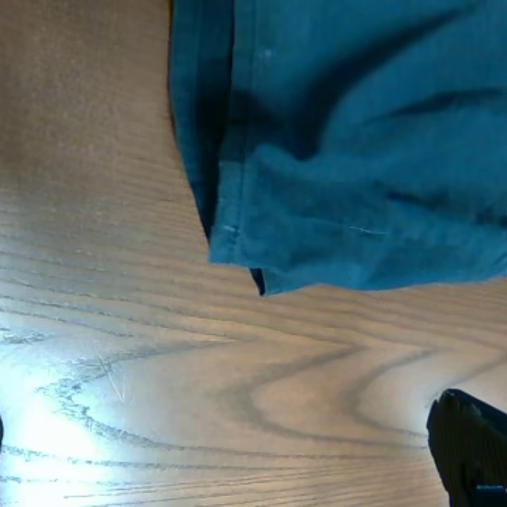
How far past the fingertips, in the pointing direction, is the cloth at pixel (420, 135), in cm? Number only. 22.8
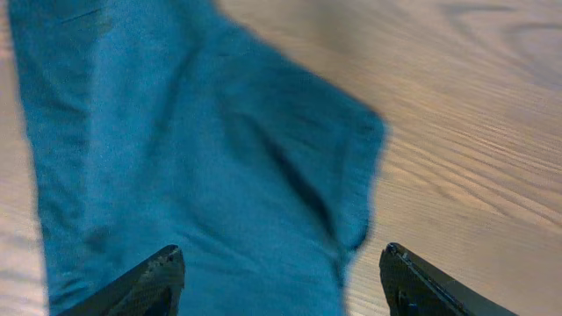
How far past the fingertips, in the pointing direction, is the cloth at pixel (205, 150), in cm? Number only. 23.8
